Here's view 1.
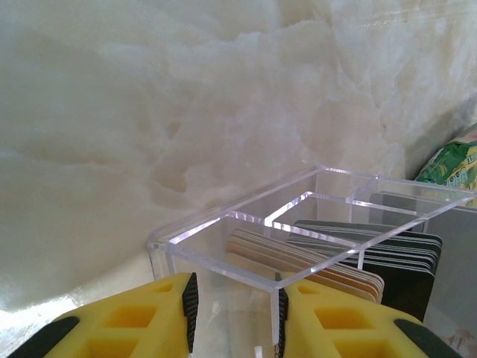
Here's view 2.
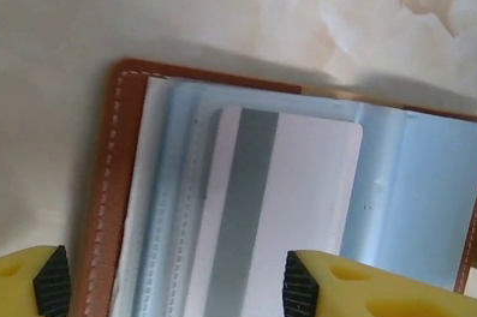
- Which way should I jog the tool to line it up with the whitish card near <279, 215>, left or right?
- right
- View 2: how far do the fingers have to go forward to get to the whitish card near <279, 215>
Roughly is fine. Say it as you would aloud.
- four centimetres
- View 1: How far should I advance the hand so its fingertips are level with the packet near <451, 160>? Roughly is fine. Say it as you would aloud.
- fourteen centimetres
